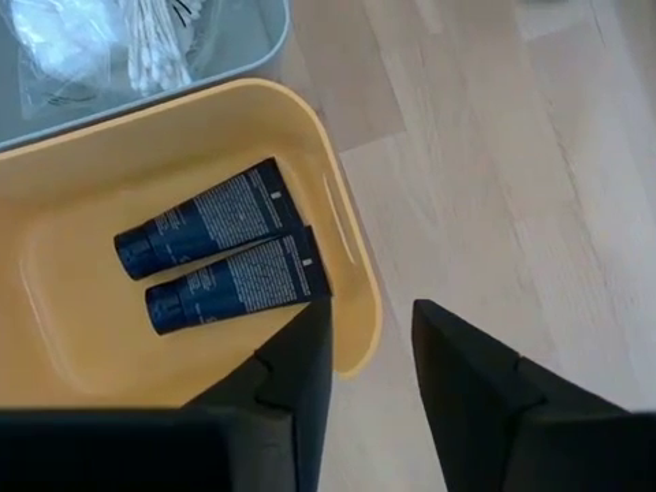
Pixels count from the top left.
the point at <603, 268> depth beyond the point at <141, 265> (centimetres) = 4.4
the point at <532, 345> ↔ the point at <603, 268> distance (centimetres) = 7.0
camera-to-point at <96, 101> distance (centimetres) = 22.8
the point at <56, 328> camera distance (centimetres) = 26.7
measured distance the point at <56, 328> to the point at <96, 101> (centimetres) = 13.6
distance from camera to the point at <532, 345> (centimetres) = 28.8
